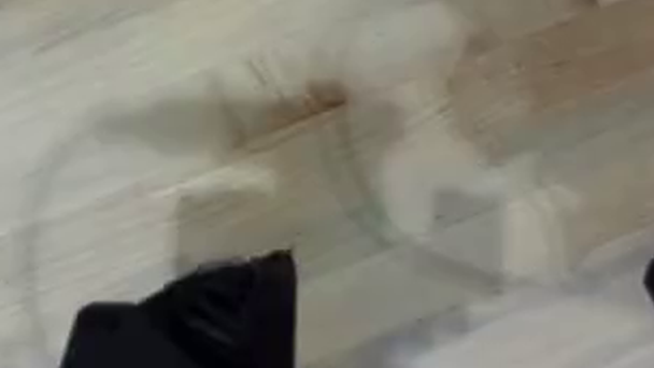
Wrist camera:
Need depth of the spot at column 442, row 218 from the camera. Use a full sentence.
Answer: Seen from the camera, the spot at column 442, row 218 lies at a depth of 47.9 cm.
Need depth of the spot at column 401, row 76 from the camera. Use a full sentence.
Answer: Seen from the camera, the spot at column 401, row 76 lies at a depth of 47.6 cm.
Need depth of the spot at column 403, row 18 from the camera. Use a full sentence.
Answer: Seen from the camera, the spot at column 403, row 18 lies at a depth of 47.6 cm.
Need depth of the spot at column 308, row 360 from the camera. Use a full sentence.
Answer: Seen from the camera, the spot at column 308, row 360 lies at a depth of 46.9 cm.
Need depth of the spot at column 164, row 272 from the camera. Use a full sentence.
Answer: Seen from the camera, the spot at column 164, row 272 lies at a depth of 46.0 cm.
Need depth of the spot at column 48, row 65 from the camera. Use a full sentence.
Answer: Seen from the camera, the spot at column 48, row 65 lies at a depth of 45.3 cm.
